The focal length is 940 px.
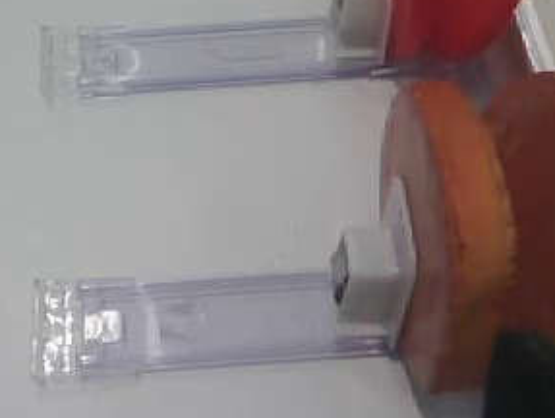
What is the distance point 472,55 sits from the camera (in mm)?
385

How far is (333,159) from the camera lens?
387mm

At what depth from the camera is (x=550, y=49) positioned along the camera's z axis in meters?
0.42

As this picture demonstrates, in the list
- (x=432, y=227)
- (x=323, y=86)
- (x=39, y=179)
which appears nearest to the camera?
(x=432, y=227)

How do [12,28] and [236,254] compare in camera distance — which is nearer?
[236,254]

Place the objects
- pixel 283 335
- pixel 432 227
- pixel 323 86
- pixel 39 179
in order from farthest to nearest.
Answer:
pixel 323 86
pixel 39 179
pixel 283 335
pixel 432 227

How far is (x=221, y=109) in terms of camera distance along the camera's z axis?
15.68 inches

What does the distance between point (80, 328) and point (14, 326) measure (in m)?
0.02

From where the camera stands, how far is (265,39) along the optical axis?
0.42 m

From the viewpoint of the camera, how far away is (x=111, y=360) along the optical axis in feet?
1.10

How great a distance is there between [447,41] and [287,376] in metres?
0.15

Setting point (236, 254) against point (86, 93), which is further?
point (86, 93)

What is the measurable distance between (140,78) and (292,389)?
15.2 cm

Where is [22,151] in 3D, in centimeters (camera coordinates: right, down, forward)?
(-10.5, -2.3, 38.2)

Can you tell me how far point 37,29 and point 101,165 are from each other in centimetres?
8.2

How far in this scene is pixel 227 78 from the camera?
407 millimetres

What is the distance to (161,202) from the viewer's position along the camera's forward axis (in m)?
0.37

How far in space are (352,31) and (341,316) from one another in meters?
0.13

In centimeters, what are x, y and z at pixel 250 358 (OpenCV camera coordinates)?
(-1.0, 5.3, 33.9)

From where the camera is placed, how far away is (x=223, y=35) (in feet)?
1.38

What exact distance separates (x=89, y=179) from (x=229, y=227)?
0.06 meters

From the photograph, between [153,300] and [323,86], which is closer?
[153,300]

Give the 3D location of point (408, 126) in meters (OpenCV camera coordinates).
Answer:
(0.040, -0.026, 0.296)
